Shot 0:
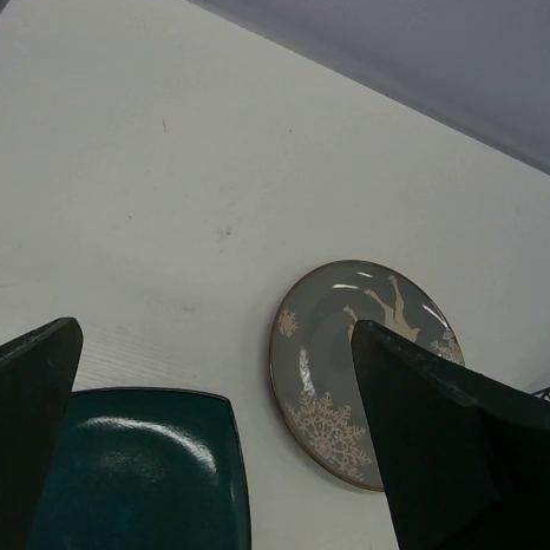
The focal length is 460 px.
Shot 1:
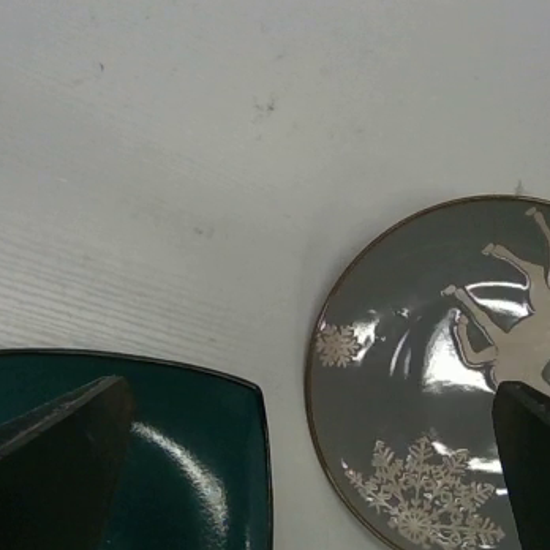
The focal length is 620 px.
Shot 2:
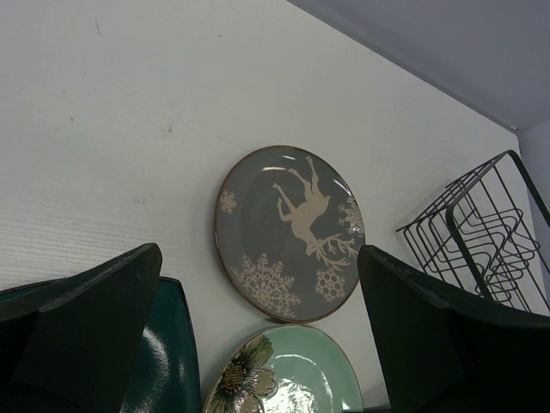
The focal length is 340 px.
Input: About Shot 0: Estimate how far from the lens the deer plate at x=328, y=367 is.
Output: Somewhere near 42.9cm.
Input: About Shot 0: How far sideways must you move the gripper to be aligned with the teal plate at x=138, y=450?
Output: Best guess: 6.4cm left.
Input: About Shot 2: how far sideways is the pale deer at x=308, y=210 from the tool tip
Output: I'd say 5.3cm right.
